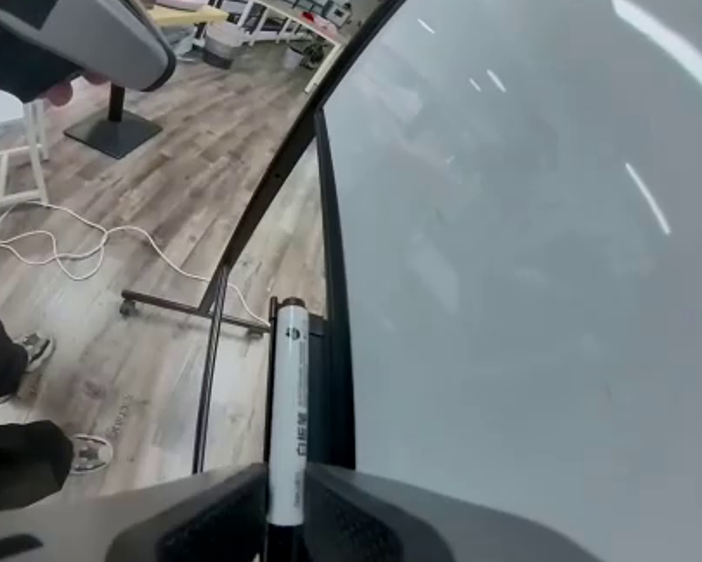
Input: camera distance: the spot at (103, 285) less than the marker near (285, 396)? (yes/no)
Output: no
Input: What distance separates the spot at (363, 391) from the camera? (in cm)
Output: Looks like 13.5 cm.
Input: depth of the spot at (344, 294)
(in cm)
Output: Estimated at 17.9 cm.
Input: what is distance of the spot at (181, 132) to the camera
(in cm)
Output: About 132.6 cm.
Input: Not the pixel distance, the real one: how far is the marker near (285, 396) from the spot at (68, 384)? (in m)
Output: 0.924 m or so.
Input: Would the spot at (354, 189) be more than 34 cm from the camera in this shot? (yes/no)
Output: no
